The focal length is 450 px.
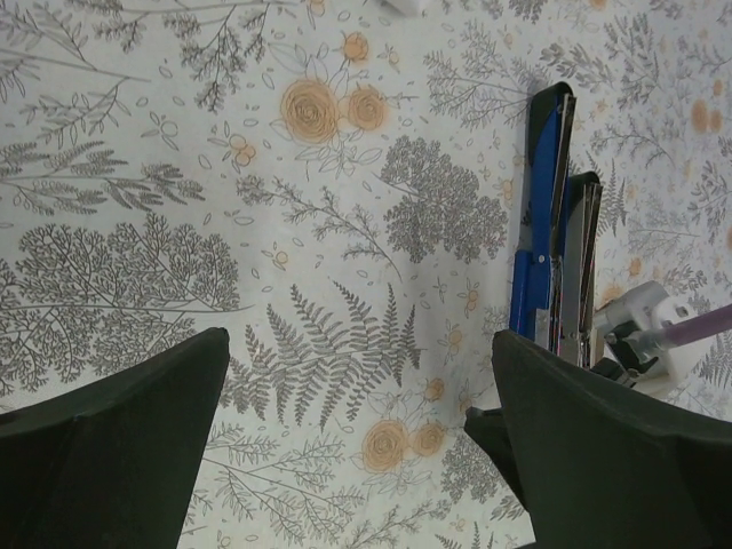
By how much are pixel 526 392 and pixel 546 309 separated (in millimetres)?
266

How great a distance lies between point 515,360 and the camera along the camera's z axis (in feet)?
0.42

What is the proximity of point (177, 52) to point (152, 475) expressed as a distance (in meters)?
0.22

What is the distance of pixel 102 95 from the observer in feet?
0.73

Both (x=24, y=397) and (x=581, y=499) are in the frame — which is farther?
(x=24, y=397)

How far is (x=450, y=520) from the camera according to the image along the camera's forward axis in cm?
36.7

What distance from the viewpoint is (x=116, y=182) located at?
0.748 feet

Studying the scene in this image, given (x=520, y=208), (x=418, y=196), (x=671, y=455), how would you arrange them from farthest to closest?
(x=520, y=208) → (x=418, y=196) → (x=671, y=455)

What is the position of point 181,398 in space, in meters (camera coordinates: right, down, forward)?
(-0.048, 0.030, 0.113)

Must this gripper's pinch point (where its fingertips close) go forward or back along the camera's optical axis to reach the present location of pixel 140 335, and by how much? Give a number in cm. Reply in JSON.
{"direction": "forward", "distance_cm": 9.0}

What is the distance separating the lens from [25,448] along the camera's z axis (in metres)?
0.06

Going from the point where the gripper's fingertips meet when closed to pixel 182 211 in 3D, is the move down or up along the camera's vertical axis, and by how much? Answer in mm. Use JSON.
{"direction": "up", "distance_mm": 57}

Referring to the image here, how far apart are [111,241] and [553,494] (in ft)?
0.75

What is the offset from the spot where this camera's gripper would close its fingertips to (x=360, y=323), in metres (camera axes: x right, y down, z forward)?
(-0.002, 0.011, 0.159)

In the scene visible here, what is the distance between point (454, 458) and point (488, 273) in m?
0.15

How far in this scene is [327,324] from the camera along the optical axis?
29.6 centimetres

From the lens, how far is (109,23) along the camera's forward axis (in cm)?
22.1

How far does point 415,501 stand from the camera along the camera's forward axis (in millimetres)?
347

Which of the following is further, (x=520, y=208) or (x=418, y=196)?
(x=520, y=208)

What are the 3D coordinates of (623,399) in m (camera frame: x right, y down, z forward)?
(0.051, 0.024, 0.088)

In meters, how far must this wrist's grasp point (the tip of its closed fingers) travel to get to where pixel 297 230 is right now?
0.15

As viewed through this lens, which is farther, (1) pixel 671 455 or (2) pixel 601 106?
(2) pixel 601 106

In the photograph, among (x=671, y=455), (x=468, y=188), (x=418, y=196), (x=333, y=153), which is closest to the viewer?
(x=671, y=455)

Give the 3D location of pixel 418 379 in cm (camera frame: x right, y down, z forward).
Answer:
(3.7, 7.5, 33.7)

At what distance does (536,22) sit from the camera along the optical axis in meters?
0.37

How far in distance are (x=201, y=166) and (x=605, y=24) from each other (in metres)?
0.40

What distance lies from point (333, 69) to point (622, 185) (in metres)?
0.33
